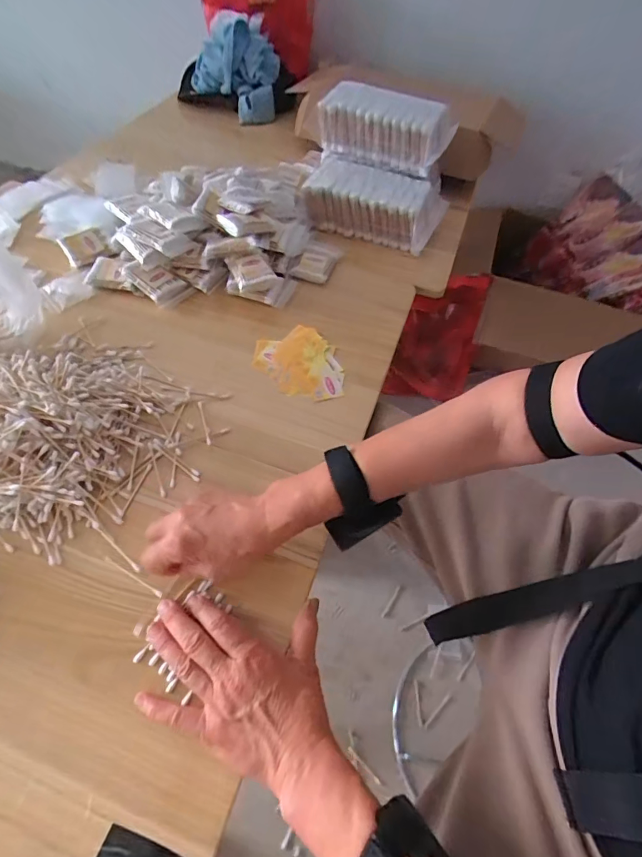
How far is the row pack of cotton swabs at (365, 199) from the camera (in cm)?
75.5
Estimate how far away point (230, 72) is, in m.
0.941
